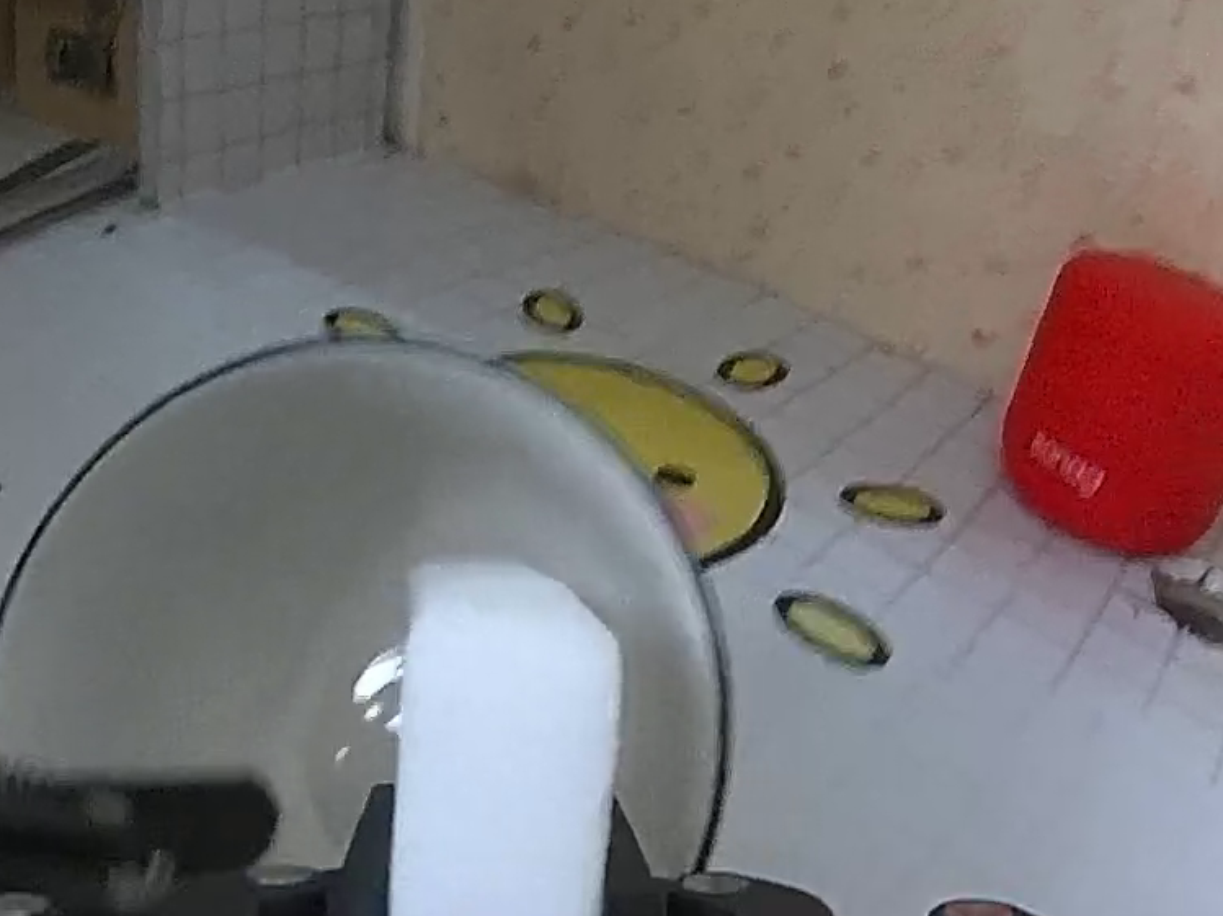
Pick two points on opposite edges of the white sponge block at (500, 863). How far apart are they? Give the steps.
Real size ≈ 1.7 cm
Opposite edges: (392, 858), (603, 868)
Size in pixels = √((603 - 392)² + (868 - 858)²) = 211 px
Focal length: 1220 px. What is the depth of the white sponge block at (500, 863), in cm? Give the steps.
Depth = focal length · real size / size in pixels = 1220 · 1.7 / 211 = 9.8 cm
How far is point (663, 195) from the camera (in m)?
0.492
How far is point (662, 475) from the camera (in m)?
0.356
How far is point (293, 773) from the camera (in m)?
0.188
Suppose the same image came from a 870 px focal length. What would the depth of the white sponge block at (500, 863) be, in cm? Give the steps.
Depth = focal length · real size / size in pixels = 870 · 1.7 / 211 = 7.0 cm
